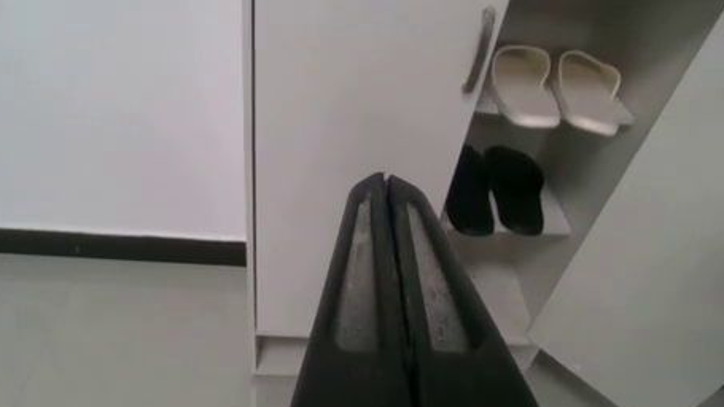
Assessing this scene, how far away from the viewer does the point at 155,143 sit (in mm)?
859

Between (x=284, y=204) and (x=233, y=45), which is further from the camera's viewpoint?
(x=233, y=45)

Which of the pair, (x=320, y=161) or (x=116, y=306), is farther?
(x=116, y=306)

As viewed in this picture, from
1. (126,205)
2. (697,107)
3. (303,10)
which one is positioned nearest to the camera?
(303,10)

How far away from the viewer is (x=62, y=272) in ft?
3.256

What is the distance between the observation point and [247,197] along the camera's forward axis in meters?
0.589

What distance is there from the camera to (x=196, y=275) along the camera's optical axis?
1030 millimetres

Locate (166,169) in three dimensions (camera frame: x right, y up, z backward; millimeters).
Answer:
(-340, 59, -896)

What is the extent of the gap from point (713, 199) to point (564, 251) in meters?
0.242

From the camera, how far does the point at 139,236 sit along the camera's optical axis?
0.991 m

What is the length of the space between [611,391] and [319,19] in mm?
698

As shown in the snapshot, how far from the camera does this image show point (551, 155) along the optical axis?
876 millimetres

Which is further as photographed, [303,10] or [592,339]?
[592,339]

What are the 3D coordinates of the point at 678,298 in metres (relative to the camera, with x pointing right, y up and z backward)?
(0.399, -0.120, -0.667)

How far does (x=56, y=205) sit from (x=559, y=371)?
99.3cm

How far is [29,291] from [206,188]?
396 millimetres

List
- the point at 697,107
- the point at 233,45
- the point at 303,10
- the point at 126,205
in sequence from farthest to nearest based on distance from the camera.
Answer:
1. the point at 126,205
2. the point at 233,45
3. the point at 697,107
4. the point at 303,10

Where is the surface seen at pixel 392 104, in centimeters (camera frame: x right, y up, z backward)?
(3.0, 10.0, -53.3)

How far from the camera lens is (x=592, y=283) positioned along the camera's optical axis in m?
0.742

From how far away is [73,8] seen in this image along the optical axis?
2.321ft

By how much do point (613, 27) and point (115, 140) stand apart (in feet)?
2.535

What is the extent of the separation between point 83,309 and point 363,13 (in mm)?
793

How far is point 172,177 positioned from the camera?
908 mm
